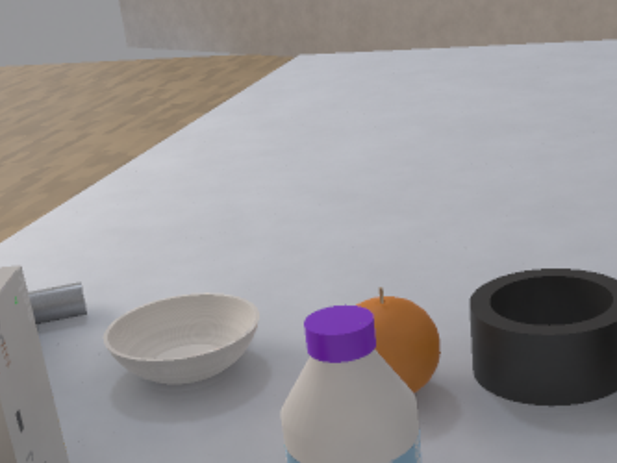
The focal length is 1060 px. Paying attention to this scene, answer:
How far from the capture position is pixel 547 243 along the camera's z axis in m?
0.886

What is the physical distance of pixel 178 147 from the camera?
52.15 inches

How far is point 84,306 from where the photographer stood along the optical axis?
33.10 inches

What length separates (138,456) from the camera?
2.084ft

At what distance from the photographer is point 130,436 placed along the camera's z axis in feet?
2.165
